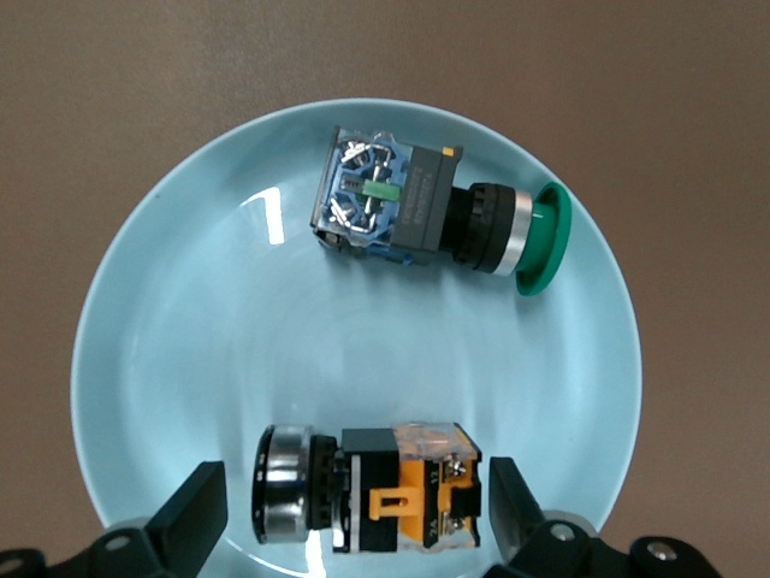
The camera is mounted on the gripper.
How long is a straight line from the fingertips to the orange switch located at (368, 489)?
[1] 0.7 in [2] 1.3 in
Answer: 2
